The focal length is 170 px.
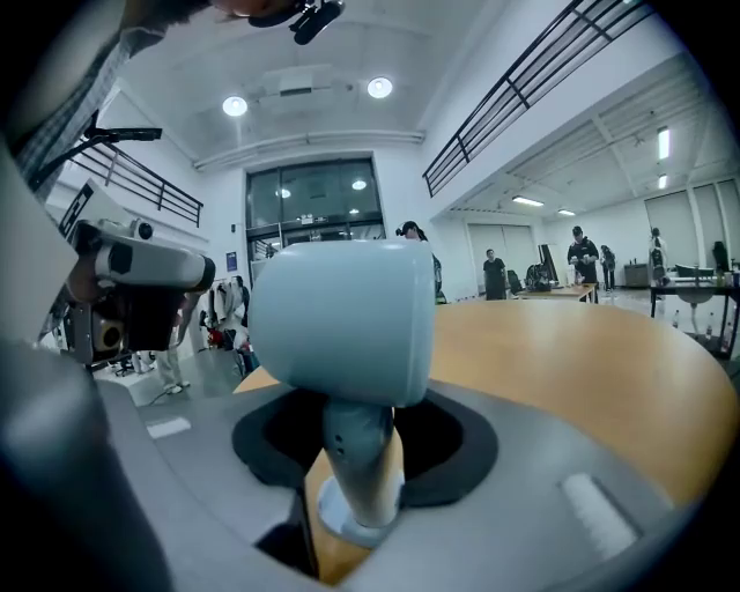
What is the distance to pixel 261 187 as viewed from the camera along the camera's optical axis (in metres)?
3.204

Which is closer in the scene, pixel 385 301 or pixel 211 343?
pixel 385 301

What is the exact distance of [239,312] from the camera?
9.030 feet

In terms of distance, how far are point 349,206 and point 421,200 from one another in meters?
1.559

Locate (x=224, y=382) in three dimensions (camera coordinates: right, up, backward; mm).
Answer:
(-1797, -1117, -1635)

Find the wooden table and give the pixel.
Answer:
[578, 359]

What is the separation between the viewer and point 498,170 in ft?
5.627

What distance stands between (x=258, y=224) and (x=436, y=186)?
12.697 ft

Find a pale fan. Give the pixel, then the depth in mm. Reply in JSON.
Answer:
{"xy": [342, 319], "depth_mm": 68}

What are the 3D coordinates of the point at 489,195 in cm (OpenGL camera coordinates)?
(234.2, 188.7, -279.8)

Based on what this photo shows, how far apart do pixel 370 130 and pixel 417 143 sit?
122.4cm

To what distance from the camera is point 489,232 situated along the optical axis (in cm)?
371.7

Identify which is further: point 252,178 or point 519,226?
point 519,226

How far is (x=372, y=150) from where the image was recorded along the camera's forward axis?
3268 mm

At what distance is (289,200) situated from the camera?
332.9cm

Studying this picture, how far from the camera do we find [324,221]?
3.464 m

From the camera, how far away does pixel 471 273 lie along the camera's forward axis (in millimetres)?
3620

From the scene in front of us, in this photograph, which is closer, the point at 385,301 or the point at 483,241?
the point at 385,301

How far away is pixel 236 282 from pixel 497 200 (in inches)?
215.70
